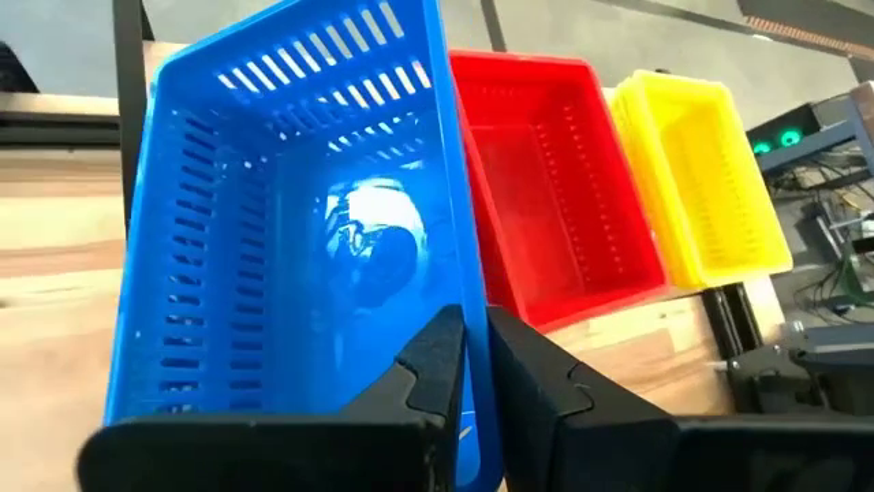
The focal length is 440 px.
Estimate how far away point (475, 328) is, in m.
0.101
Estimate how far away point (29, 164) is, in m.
0.324
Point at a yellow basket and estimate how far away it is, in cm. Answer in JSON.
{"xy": [712, 213], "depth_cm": 37.9}
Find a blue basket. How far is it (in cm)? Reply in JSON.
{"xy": [256, 282], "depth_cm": 20.6}
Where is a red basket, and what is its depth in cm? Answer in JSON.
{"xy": [571, 261], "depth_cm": 33.1}
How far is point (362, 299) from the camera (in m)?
0.192
